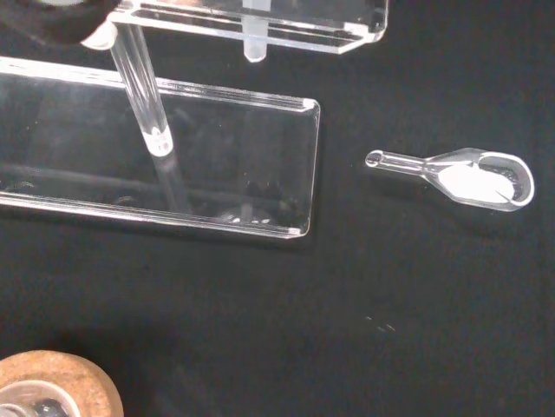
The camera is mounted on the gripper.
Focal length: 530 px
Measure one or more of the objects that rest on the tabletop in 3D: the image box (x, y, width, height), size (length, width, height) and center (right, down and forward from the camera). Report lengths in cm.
- glass weighing funnel: [366, 149, 169, 63], [10.3, 3.1, 2.6], [11.0, -2.2, 33.8] cm

